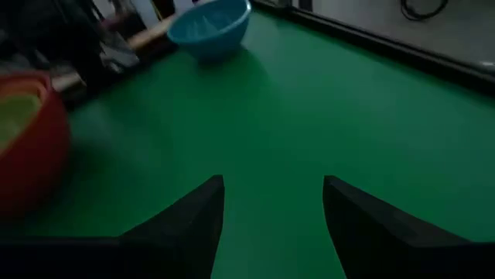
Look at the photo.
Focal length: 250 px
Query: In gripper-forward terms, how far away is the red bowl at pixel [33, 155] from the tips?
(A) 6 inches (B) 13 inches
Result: (A) 6 inches
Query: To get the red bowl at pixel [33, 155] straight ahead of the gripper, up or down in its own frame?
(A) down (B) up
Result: (A) down
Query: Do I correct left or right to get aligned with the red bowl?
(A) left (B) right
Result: (A) left
